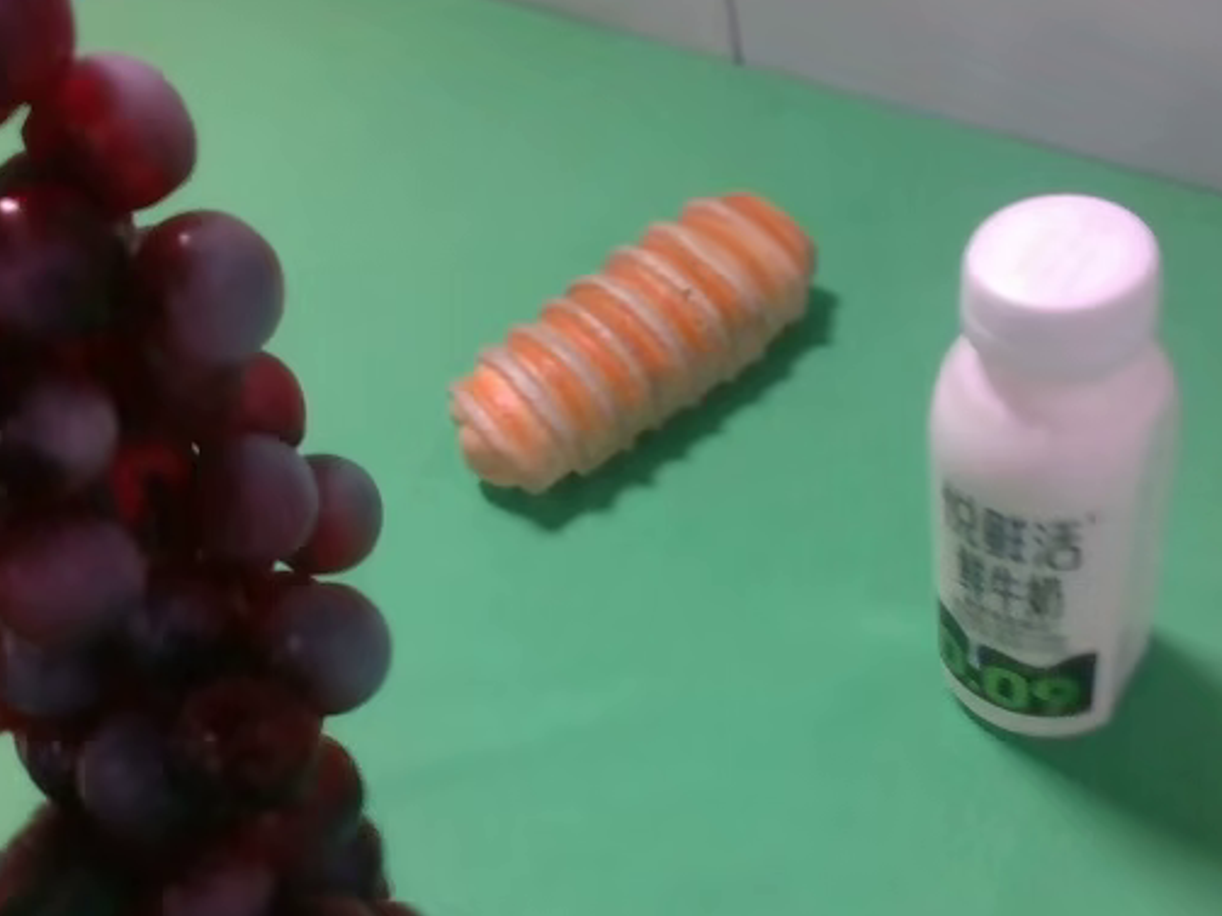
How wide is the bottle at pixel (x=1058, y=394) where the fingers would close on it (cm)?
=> Approximately 5.4 centimeters.
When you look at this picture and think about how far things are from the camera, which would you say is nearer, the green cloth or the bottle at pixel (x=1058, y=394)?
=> The bottle.
